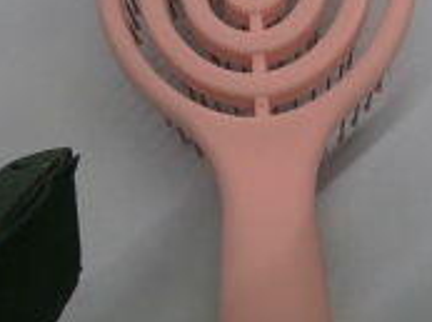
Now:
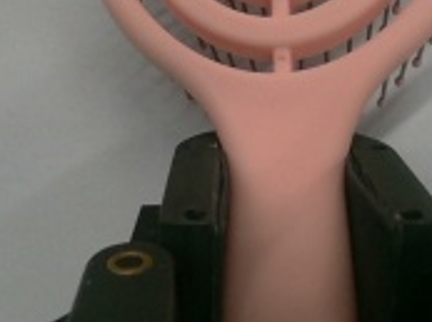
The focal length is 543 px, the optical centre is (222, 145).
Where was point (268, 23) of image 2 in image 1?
[249, 78]
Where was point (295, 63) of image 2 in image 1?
[271, 109]
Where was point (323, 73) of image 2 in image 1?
[293, 116]
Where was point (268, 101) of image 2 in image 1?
[251, 139]
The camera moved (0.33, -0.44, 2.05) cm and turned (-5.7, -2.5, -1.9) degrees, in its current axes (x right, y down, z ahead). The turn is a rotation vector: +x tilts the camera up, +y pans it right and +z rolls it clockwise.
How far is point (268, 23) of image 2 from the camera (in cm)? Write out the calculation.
Same point in image 1: (249, 78)
Lens distortion: small
Corrected for the turn = (249, 78) rotated by (5.7, 2.5, 1.9) degrees = (277, 23)
Parallax in x = 277 - 268 = 9 px, too small to triangulate
Estimated depth ~ 8.2 cm
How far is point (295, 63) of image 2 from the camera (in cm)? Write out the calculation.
Same point in image 1: (271, 109)
Lens distortion: small
Corrected for the turn = (271, 109) rotated by (5.7, 2.5, 1.9) degrees = (298, 56)
Parallax in y = 56 - 63 = -7 px, too small to triangulate
Estimated depth ~ 8.6 cm
